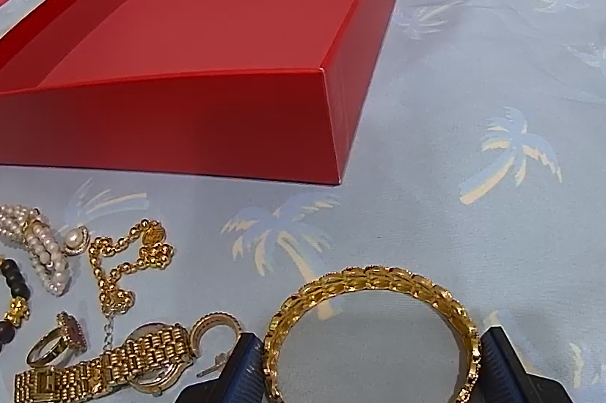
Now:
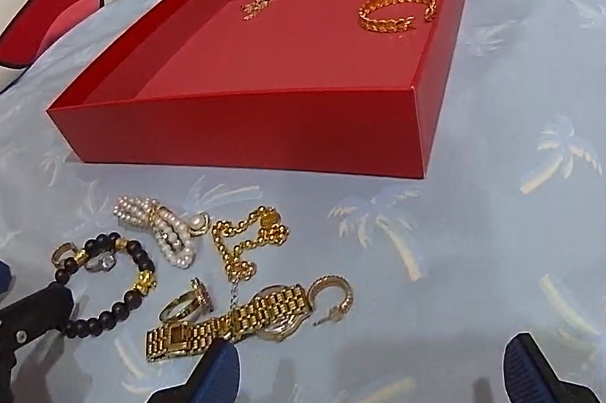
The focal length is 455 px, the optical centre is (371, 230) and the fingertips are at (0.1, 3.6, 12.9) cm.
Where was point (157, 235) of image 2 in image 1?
[31, 254]
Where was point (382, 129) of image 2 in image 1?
[288, 120]
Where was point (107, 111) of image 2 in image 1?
out of view
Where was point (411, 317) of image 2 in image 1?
[323, 366]
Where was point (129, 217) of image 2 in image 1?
[5, 231]
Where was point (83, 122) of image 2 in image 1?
out of view
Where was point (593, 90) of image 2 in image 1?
[550, 81]
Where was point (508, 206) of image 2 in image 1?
[445, 221]
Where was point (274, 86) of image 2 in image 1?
[178, 72]
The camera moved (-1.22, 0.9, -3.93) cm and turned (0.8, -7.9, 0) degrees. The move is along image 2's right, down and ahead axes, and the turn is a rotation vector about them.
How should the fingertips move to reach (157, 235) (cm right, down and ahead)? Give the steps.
Same point in image 1: (31, 254)
Lens distortion: too large to triangulate
Depth ≈ 19.9 cm
Right of the camera ≈ -10.2 cm
Down from the camera ≈ 0.3 cm
Offset = (right, down, depth) - fingertips = (-10.2, 0.3, 19.9) - (0.1, 3.6, 12.9) = (-10.3, -3.3, 7.0) cm
Between the fingers? no
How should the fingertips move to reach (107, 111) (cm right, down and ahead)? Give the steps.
Same point in image 1: out of view, so can't triangulate
Depth ≈ 21.9 cm
Right of the camera ≈ -14.9 cm
Down from the camera ≈ -6.7 cm
Offset = (right, down, depth) - fingertips = (-14.9, -6.7, 21.9) - (0.1, 3.6, 12.9) = (-15.0, -10.3, 9.0) cm
Between the fingers? no
